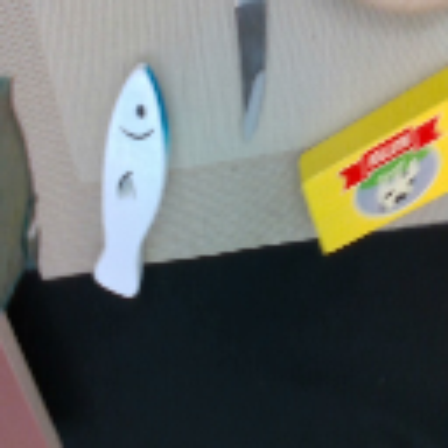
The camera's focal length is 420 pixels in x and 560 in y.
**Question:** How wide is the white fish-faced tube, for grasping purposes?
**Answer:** around 3.0cm

